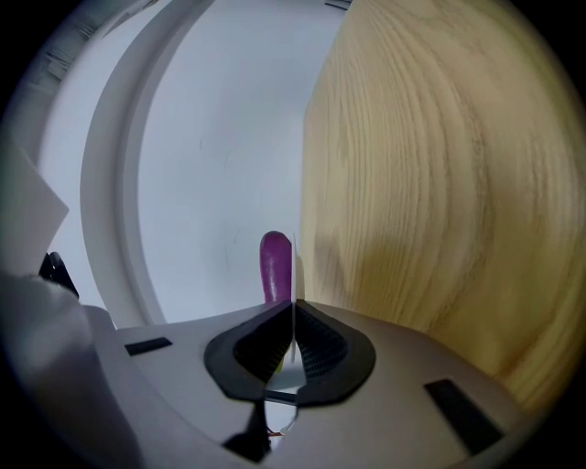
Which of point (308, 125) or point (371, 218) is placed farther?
point (308, 125)

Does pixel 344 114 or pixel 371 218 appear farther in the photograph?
pixel 344 114

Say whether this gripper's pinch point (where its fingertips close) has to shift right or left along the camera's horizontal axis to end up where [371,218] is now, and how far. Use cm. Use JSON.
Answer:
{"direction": "right", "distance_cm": 7.5}

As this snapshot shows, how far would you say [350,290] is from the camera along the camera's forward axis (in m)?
0.142

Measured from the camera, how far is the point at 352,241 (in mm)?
142

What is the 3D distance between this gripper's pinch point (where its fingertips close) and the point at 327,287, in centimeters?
12.6

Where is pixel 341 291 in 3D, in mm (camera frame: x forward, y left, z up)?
(162, -61, -75)

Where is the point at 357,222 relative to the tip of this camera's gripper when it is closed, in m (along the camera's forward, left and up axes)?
(0.027, -0.072, 0.064)

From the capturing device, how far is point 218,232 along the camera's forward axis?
39.8 cm

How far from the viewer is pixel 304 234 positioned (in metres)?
0.378

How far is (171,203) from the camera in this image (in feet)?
1.164

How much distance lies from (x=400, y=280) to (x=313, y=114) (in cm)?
37.9

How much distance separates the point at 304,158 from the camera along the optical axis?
0.364 metres

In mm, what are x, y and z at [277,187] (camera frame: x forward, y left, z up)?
(389, 47, 132)

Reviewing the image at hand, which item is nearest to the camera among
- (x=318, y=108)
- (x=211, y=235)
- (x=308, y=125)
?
(x=318, y=108)

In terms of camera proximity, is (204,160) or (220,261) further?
(220,261)

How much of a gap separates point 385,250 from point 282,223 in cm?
34.1

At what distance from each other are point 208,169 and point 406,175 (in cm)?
45.5

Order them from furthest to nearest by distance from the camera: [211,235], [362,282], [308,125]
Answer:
[211,235] > [308,125] > [362,282]

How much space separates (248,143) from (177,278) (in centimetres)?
52.7

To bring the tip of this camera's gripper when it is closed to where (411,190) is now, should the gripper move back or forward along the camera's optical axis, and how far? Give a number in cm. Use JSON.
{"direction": "back", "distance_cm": 3.7}

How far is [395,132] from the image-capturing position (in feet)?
0.245

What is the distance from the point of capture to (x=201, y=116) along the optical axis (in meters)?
0.304

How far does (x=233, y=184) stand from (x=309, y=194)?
223 millimetres

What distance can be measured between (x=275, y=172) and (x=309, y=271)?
0.286 m

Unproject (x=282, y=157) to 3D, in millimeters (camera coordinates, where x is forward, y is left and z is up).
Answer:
(369, 33, 219)

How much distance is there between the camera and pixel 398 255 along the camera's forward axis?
8.1 cm
